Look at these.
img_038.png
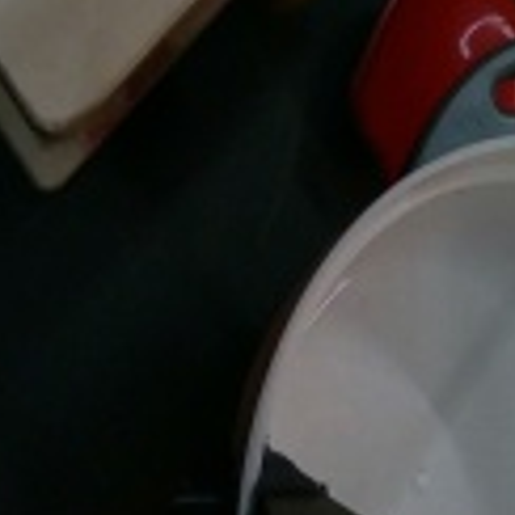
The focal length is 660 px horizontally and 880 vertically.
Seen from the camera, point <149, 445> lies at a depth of 19.7 cm.
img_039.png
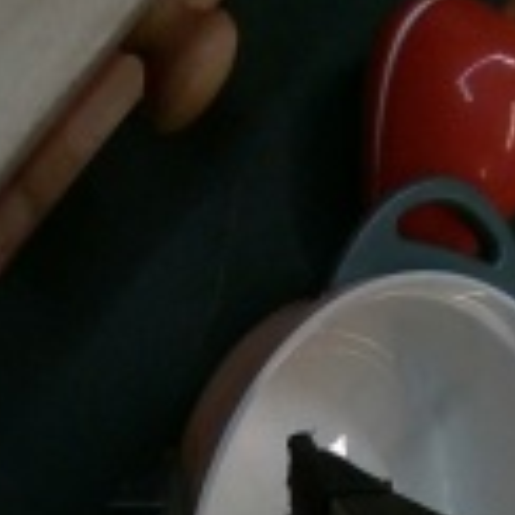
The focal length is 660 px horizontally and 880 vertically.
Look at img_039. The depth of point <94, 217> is 18.2 cm.
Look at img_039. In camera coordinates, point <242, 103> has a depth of 19.3 cm.
